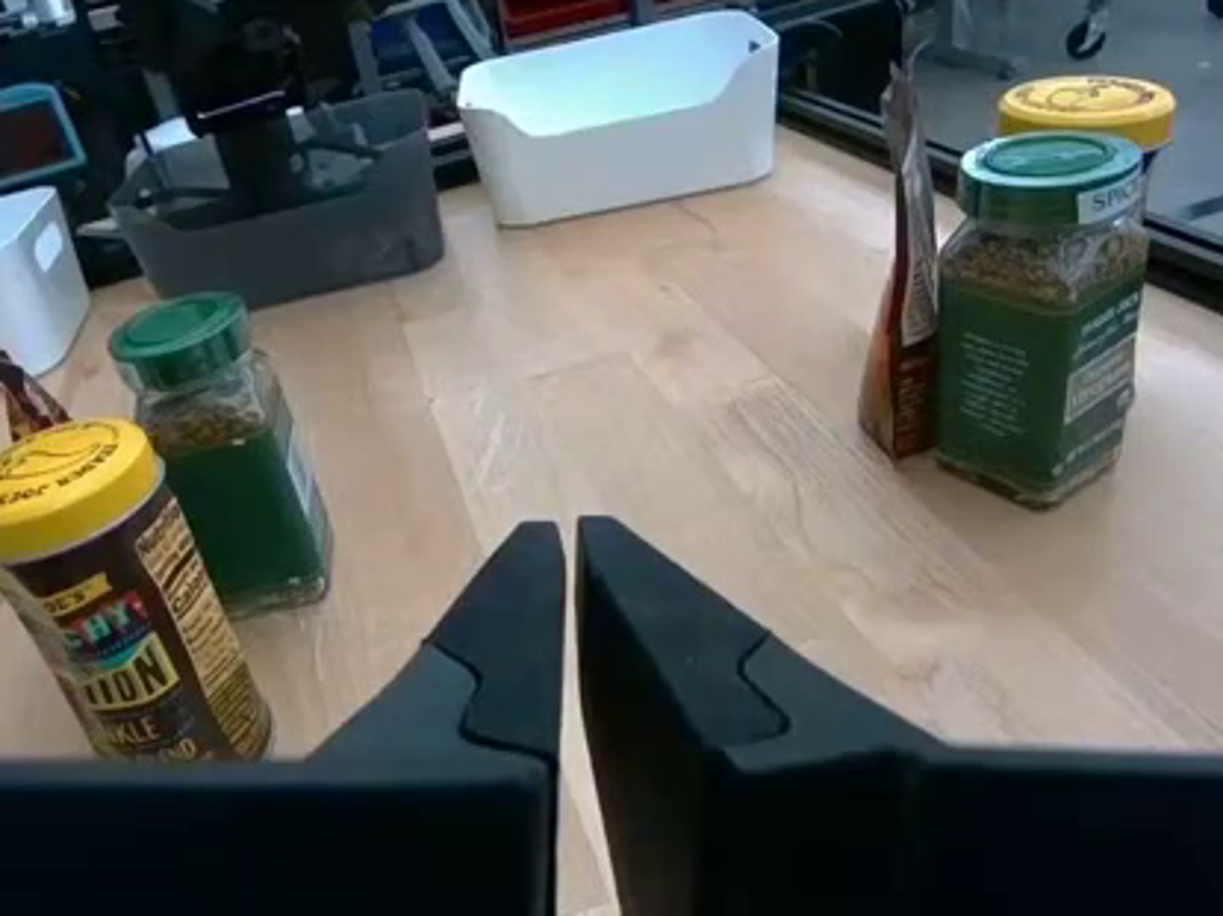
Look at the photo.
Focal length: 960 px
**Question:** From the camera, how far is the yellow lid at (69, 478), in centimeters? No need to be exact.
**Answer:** 23

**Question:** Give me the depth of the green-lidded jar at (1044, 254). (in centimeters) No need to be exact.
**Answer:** 26

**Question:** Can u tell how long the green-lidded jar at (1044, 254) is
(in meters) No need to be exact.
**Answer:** 0.11

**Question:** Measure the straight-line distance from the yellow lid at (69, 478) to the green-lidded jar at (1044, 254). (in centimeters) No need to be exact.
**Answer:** 26

